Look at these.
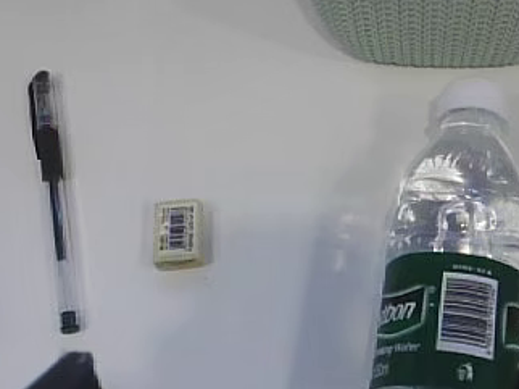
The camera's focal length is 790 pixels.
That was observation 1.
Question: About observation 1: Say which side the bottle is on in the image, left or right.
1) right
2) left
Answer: 1) right

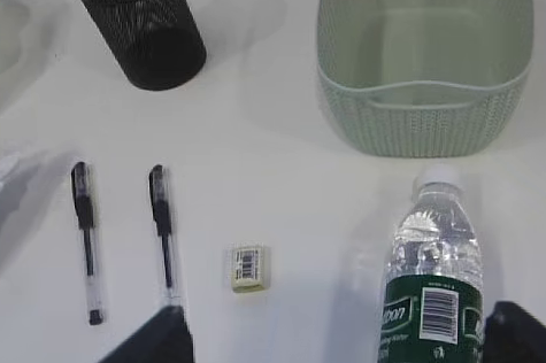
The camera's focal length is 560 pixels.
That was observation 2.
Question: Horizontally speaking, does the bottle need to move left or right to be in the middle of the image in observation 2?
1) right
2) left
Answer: 2) left

